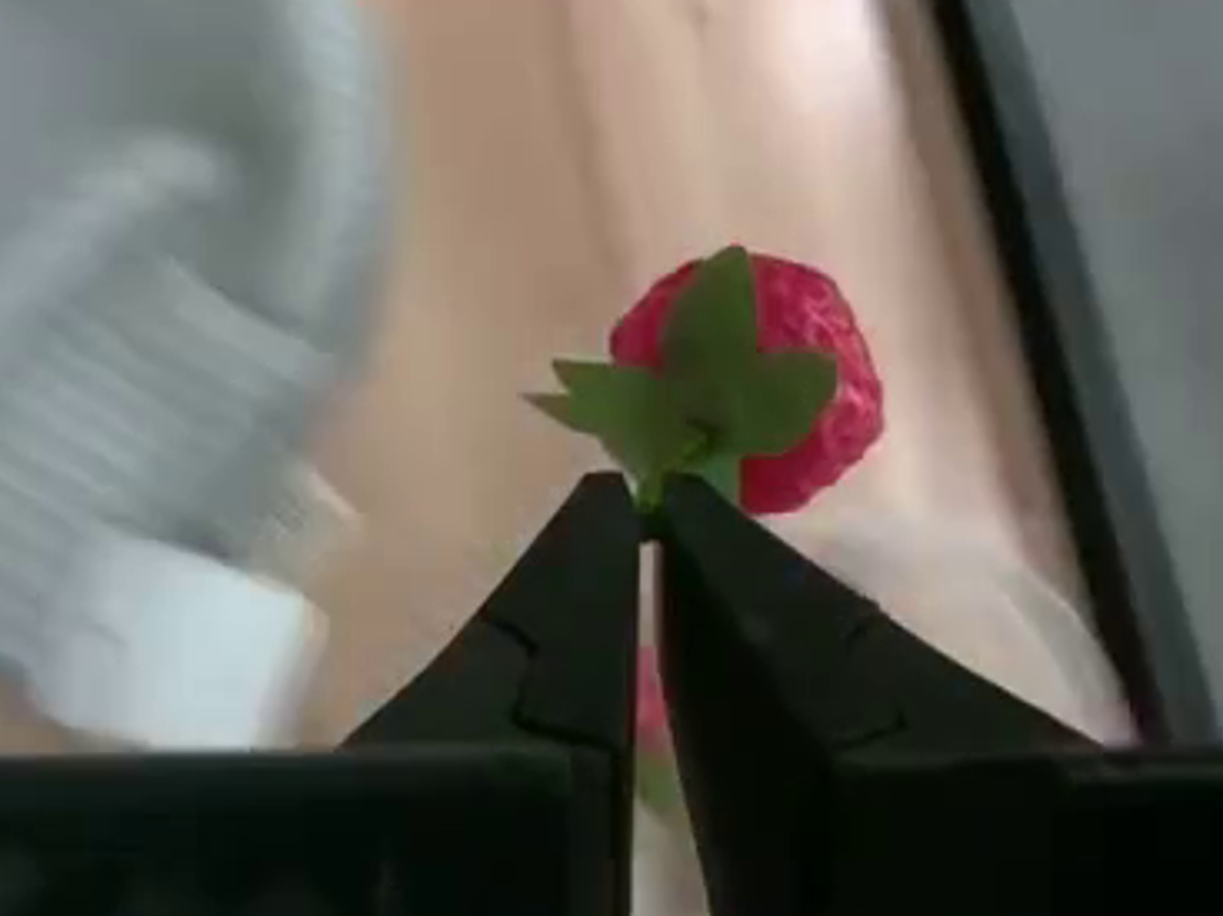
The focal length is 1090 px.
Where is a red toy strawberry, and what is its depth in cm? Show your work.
Pixel: (738, 391)
Endpoints: (644, 293), (811, 496)
Apparent span = sqrt((811 - 644)^2 + (496 - 293)^2) = 263 px
True span: about 3.1 cm
Depth = focal length * true span / apparent span = 1090 * 3.1 / 263 = 12.8 cm
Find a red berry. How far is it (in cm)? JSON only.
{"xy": [804, 311], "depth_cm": 12.2}
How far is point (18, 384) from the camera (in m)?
0.203
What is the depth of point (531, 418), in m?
0.257
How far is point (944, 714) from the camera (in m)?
0.061
